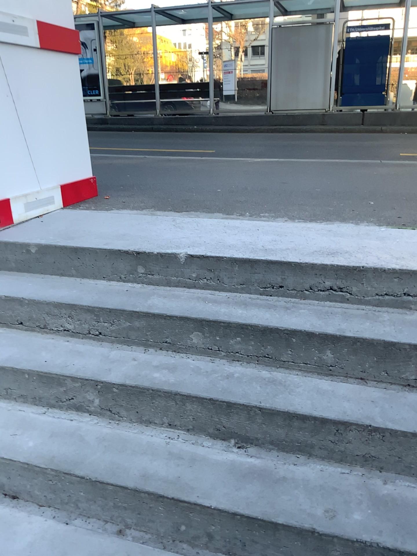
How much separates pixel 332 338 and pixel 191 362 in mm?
543

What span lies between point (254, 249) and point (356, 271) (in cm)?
45

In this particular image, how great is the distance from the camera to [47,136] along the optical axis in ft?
9.51

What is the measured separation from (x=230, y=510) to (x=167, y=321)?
0.76m

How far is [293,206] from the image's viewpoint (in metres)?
2.98

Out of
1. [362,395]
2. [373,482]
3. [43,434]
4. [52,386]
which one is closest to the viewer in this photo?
[373,482]

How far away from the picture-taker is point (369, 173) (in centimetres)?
416

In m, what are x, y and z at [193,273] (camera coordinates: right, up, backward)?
(-0.06, -0.01, -2.08)

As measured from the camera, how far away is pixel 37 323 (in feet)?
6.78

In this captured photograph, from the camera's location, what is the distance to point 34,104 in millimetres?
2756

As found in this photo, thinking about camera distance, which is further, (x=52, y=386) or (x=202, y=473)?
(x=52, y=386)

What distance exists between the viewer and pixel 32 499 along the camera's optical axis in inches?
62.5

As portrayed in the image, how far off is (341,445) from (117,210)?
1.85 meters

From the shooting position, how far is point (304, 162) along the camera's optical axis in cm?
462

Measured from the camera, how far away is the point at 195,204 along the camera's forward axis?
296 cm

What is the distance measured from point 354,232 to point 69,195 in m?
1.92

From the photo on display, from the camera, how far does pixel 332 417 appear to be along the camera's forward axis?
1487 millimetres

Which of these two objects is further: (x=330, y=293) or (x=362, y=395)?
(x=330, y=293)

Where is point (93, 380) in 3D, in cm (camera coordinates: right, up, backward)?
(-43, -41, -174)

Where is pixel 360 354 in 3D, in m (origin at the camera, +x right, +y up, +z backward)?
(0.56, -0.30, -1.68)

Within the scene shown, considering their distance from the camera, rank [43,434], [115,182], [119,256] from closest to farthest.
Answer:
[43,434] → [119,256] → [115,182]

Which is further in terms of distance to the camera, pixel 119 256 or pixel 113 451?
pixel 119 256

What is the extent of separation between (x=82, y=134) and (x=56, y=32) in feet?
2.22
